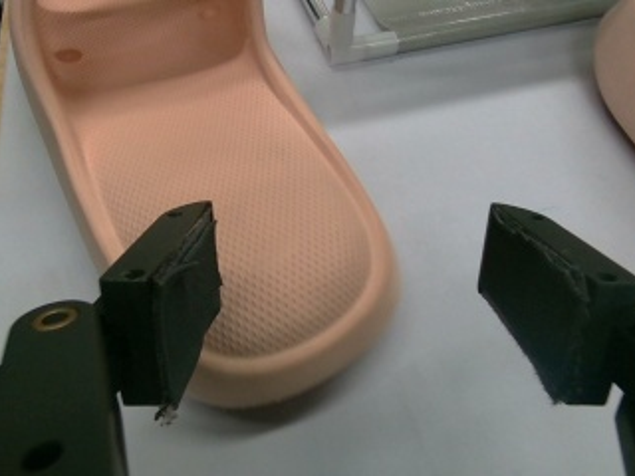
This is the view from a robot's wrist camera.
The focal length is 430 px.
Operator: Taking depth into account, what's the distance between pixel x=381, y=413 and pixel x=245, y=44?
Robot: 0.149 metres.
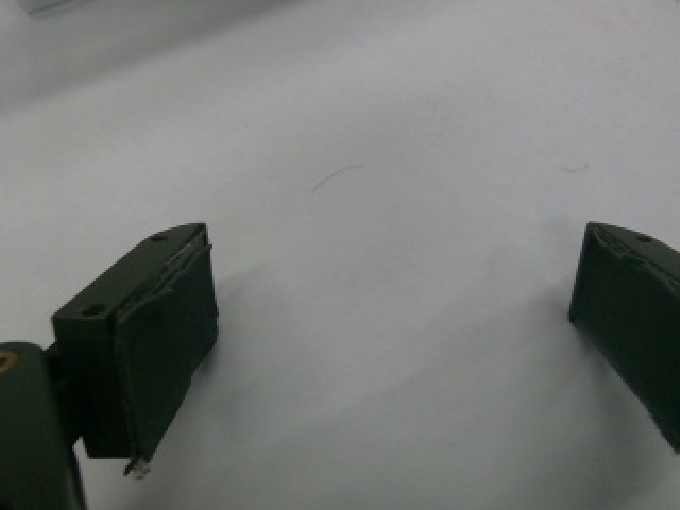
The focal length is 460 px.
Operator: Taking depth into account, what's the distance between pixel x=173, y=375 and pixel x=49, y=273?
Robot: 0.059 metres.
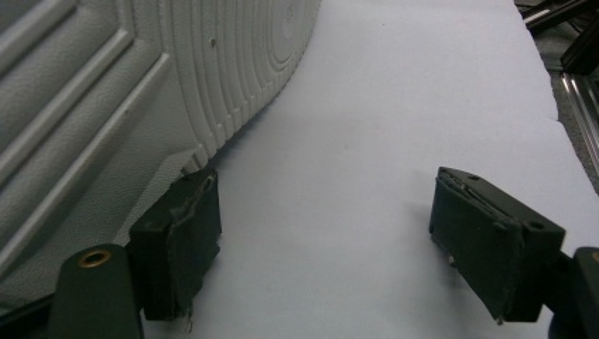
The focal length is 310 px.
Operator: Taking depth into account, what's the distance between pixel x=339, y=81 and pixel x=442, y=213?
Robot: 0.085 metres.
